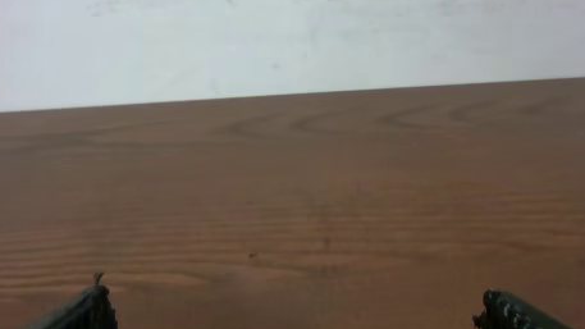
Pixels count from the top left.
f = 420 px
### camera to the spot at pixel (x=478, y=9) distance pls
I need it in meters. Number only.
0.580

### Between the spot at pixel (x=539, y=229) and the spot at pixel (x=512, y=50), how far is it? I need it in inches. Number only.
14.7

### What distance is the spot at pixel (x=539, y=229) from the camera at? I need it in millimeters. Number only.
349

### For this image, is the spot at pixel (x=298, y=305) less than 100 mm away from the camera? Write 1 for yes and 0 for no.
0

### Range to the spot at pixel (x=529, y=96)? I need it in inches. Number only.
23.2

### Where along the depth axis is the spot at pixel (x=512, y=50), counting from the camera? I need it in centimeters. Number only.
61.7

